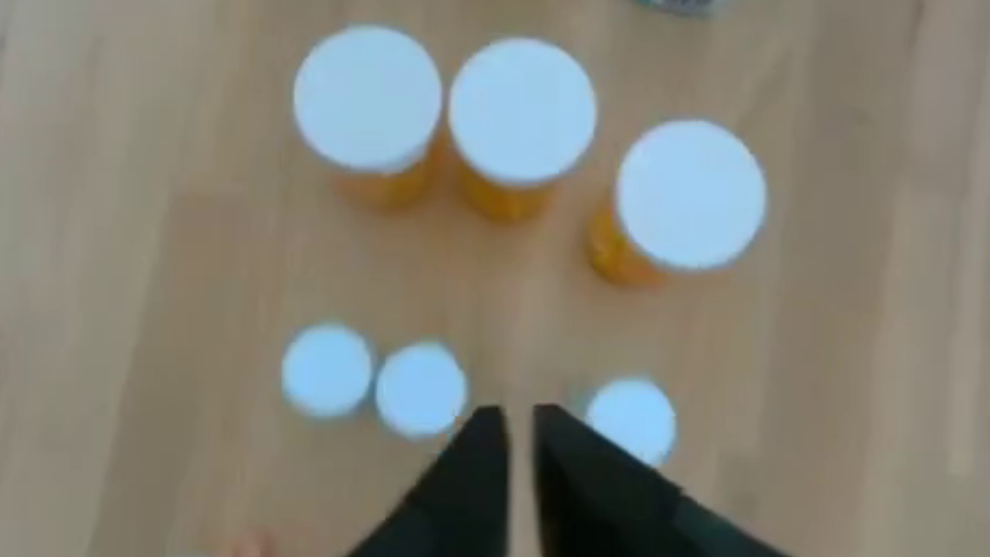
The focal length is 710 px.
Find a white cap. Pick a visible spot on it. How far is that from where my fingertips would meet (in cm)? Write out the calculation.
Where the fingertips would meet: at (516, 443), depth ≈ 10.9 cm
White cap: at (525, 107), depth ≈ 20.5 cm
Forward = object depth - fingertip depth = 20.5 - 10.9 = 9.6 cm
Right of the fingertips ≈ 1.2 cm
Down from the fingertips ≈ -8.1 cm
Distance = √(forward² + right² + down²) = √(9.6² + 1.2² + (-8.1)²) = 12.6 cm
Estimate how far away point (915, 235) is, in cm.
29.0
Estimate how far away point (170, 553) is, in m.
0.305
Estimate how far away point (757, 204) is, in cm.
19.8
